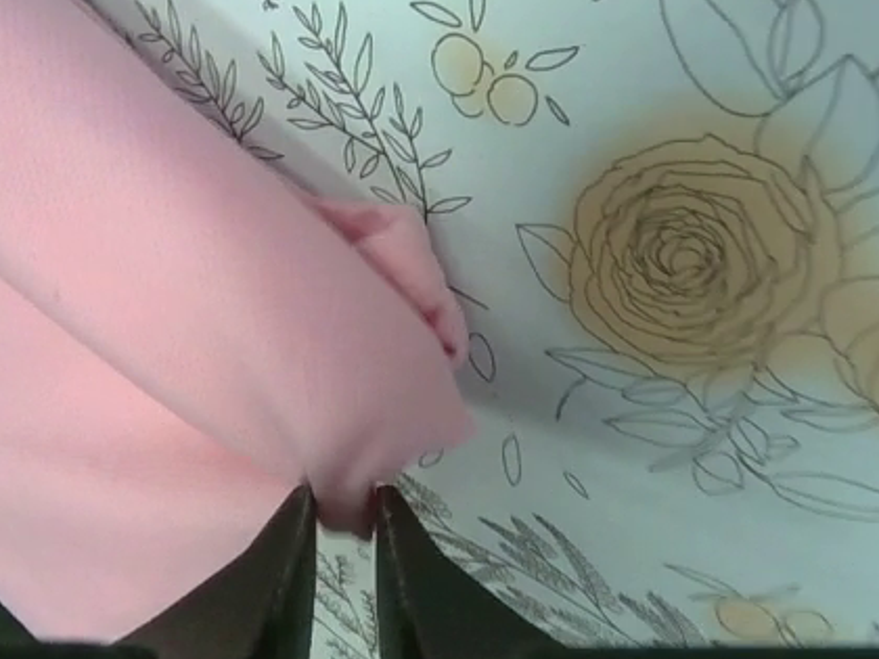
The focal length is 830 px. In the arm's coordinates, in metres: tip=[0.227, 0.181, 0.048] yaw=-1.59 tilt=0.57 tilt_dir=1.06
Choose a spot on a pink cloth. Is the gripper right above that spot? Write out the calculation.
Pink cloth: at (80, 325)
Spot straight below the gripper: (344, 504)
Error right in the image ≈ -0.052 m
Error up in the image ≈ 0.025 m
Image right, in the arm's axes = (cos(yaw), sin(yaw)) = (cos(-1.59), sin(-1.59)) = (-0.019, -1.000)
Image up, in the arm's axes = (-sin(yaw), cos(yaw)) = (1.000, -0.019)
Move = error right × image right + error up × image up = -0.052 × (-0.019, -1.000) + 0.025 × (1.000, -0.019) = (0.026, 0.052) m
Target = tip + move = (0.227, 0.181) + (0.026, 0.052) = (0.253, 0.233) m
Distance to move = √(0.026² + 0.052²) = 0.058 m
Lined up (within 0.02 m)? 0.058 ≥ 0.02, so no
